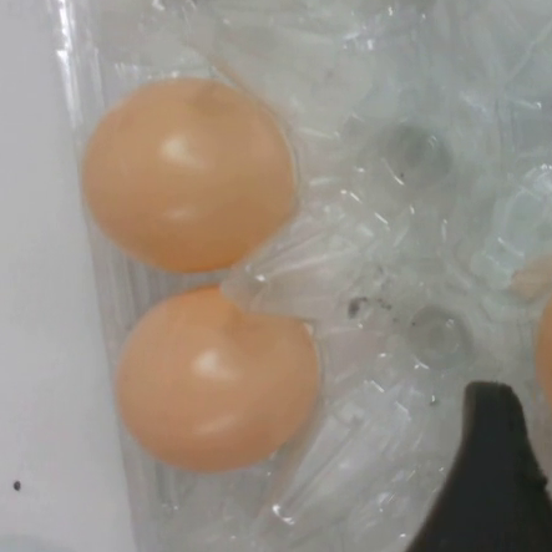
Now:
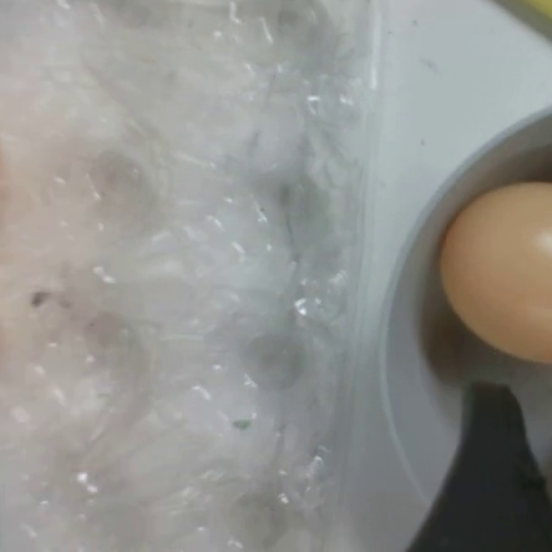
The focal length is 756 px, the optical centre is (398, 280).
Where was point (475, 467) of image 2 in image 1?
on the gripper
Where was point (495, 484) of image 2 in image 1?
on the gripper
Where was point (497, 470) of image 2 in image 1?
on the gripper
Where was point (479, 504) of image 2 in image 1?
on the gripper
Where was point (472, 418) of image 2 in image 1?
on the gripper
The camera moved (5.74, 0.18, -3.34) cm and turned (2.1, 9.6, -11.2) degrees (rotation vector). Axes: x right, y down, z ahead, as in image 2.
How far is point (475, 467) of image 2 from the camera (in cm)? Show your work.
In image 1: it moves with the camera, so can't triangulate
Depth by eye: about 8.6 cm
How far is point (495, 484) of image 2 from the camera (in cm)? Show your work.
In image 1: it moves with the camera, so can't triangulate
Depth by eye: about 8.1 cm
